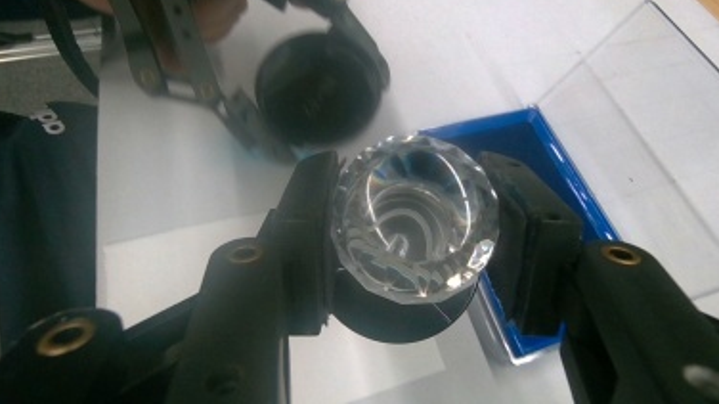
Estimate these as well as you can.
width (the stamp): 3.5 cm
